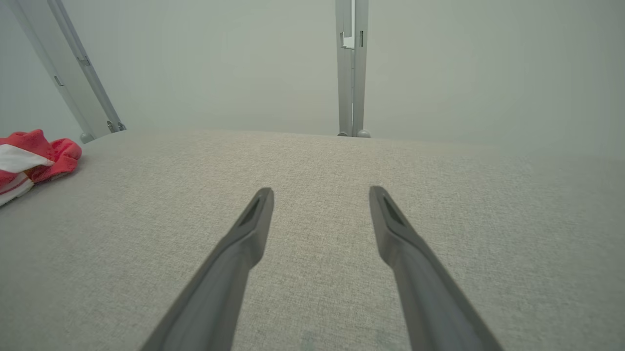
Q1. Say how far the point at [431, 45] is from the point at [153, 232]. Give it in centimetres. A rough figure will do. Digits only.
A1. 64

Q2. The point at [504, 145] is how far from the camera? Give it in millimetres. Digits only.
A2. 617

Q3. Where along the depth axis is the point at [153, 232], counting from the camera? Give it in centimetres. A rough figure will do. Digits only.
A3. 25

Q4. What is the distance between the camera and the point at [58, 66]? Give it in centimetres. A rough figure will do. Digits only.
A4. 82

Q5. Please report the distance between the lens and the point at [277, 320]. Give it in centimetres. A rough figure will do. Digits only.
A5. 17

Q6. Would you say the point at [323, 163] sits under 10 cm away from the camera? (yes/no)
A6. No.

